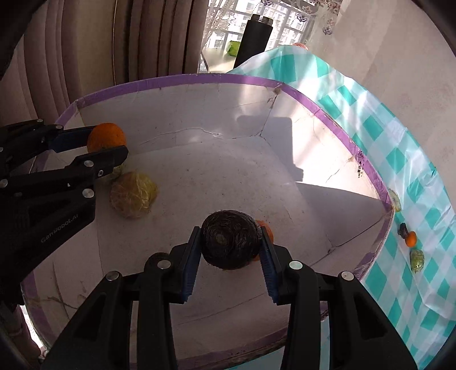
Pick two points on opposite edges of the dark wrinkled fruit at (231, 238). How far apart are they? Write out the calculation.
Physical size ≈ 3.8 cm
Edges: (231, 210), (231, 269)
Size in pixels = 269 - 210 = 59 px
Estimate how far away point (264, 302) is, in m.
0.16
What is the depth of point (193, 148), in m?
0.28
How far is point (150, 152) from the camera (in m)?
0.26
